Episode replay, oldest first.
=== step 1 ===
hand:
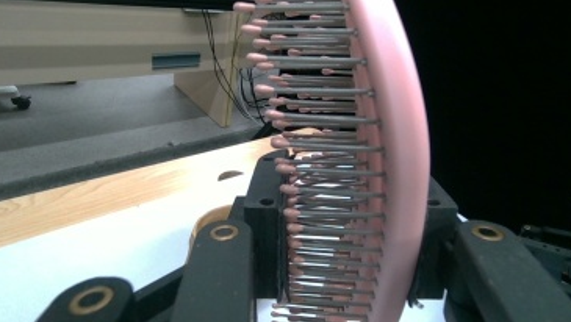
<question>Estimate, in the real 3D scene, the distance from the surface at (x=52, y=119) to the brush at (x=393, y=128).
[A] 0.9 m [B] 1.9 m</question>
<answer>B</answer>
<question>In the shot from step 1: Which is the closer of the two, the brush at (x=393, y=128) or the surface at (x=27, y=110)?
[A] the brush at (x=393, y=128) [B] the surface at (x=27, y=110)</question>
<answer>A</answer>
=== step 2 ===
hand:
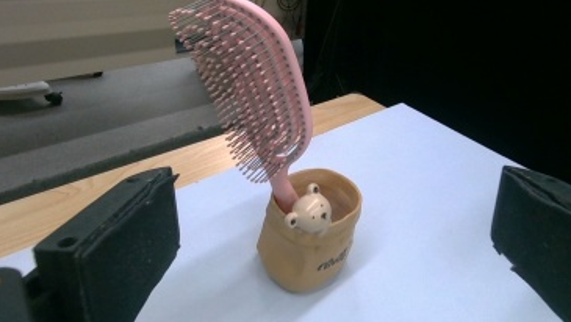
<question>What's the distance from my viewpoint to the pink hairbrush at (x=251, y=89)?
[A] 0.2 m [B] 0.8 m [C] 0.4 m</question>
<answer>A</answer>
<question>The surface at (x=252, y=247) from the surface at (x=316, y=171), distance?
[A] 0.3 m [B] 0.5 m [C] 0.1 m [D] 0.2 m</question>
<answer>C</answer>
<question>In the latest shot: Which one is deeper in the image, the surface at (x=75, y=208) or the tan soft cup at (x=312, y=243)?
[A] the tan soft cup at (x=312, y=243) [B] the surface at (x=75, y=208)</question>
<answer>B</answer>
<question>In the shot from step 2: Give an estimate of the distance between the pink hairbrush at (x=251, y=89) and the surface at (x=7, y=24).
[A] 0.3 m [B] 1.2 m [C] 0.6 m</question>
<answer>B</answer>
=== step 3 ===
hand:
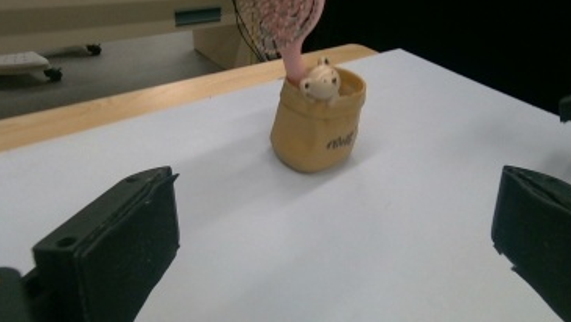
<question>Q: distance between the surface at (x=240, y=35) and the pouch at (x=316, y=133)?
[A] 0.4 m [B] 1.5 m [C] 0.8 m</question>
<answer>B</answer>
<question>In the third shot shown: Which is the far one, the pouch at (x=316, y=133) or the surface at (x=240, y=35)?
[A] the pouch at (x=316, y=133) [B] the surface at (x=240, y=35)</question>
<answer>B</answer>
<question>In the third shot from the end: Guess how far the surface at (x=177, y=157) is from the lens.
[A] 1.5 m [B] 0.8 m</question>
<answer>A</answer>
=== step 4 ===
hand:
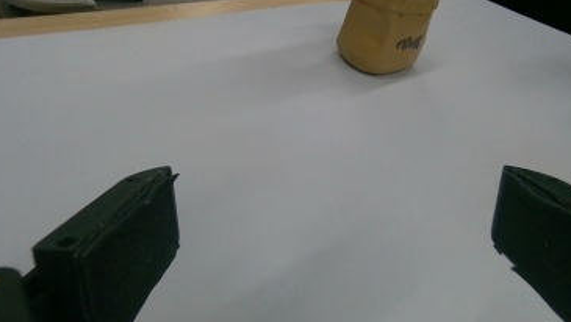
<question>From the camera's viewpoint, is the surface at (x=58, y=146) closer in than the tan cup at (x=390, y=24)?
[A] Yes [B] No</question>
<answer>A</answer>
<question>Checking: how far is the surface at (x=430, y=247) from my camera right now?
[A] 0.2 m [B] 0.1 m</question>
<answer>A</answer>
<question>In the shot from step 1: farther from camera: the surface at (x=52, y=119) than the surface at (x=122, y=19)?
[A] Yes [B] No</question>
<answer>A</answer>
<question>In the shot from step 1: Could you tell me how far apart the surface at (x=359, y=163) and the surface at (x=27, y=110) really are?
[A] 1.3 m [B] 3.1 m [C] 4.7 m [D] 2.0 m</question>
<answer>D</answer>
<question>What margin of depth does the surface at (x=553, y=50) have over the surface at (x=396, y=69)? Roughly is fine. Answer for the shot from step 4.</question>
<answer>0.1 m</answer>
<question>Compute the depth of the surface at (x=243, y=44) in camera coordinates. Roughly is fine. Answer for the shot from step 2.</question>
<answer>0.2 m</answer>
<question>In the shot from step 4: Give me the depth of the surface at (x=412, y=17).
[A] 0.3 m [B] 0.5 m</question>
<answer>A</answer>
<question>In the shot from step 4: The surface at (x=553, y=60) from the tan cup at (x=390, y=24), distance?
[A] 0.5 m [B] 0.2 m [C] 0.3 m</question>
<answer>C</answer>
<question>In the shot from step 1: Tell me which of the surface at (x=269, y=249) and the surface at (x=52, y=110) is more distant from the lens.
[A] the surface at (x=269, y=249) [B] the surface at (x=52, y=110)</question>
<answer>B</answer>
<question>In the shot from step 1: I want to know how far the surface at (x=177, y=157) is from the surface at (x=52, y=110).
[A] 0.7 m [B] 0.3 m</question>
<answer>A</answer>
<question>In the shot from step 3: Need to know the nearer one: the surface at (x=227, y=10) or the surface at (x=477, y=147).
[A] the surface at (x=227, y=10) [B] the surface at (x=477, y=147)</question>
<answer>B</answer>
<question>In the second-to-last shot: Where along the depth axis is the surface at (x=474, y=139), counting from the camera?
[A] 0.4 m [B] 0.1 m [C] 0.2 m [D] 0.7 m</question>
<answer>A</answer>
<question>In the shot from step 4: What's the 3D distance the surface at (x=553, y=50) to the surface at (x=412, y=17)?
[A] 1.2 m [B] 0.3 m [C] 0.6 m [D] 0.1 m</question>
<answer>B</answer>
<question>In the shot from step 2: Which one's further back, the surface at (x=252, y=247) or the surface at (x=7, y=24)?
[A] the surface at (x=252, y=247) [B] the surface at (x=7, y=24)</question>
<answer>B</answer>
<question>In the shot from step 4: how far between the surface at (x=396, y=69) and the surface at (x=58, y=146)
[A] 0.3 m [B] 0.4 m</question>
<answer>A</answer>
